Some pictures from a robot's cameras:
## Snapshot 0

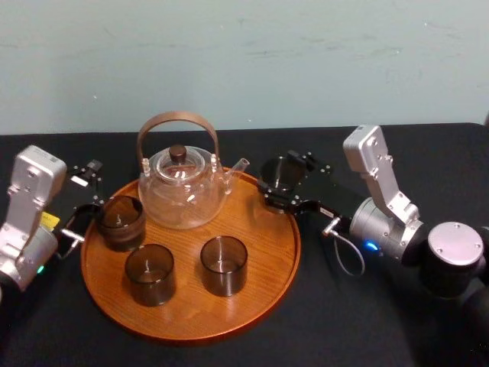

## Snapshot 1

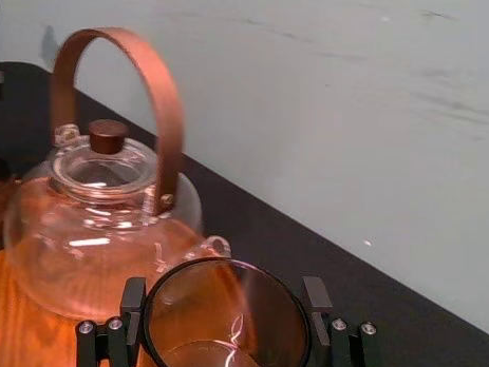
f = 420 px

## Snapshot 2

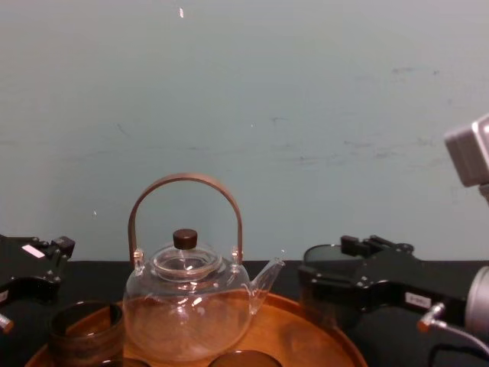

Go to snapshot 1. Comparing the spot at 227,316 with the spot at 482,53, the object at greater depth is the spot at 482,53.
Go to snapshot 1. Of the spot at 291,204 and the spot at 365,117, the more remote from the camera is the spot at 291,204.
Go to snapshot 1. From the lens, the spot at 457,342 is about 13.6in away.
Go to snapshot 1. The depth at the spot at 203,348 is 7.9in.
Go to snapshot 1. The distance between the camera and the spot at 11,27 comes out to 32.9in.
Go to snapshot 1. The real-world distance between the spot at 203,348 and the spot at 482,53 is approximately 11.2in.
